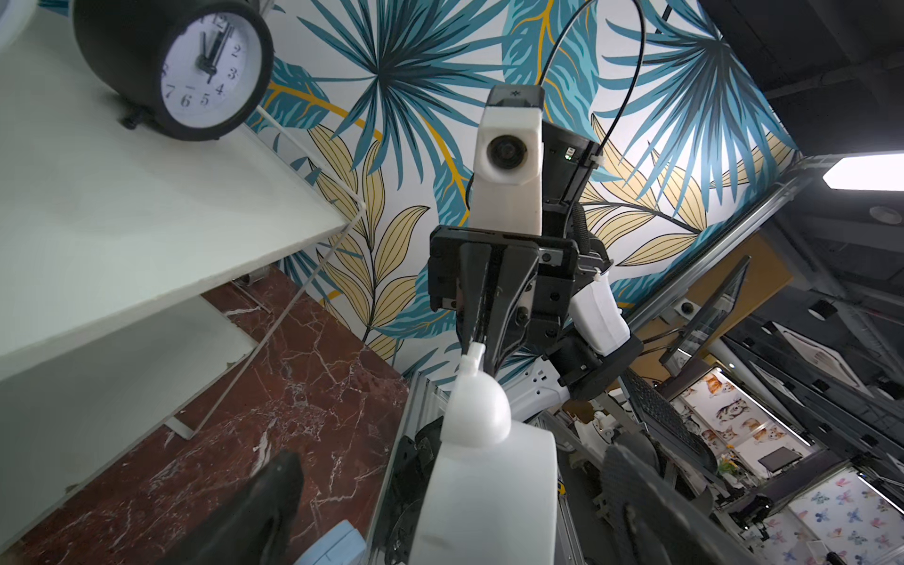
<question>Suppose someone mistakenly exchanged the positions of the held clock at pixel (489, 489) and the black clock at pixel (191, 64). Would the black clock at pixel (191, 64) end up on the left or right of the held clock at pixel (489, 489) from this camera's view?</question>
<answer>right</answer>
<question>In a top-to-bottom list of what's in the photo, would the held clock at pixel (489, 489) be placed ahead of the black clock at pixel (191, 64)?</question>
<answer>no</answer>
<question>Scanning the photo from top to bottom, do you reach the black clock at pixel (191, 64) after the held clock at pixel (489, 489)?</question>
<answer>no</answer>
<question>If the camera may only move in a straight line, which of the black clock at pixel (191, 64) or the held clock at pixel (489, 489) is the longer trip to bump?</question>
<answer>the black clock</answer>
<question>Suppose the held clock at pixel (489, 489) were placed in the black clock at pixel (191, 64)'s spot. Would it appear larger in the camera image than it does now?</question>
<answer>no</answer>
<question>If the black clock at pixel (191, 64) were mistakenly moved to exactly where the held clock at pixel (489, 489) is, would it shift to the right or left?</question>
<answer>right</answer>
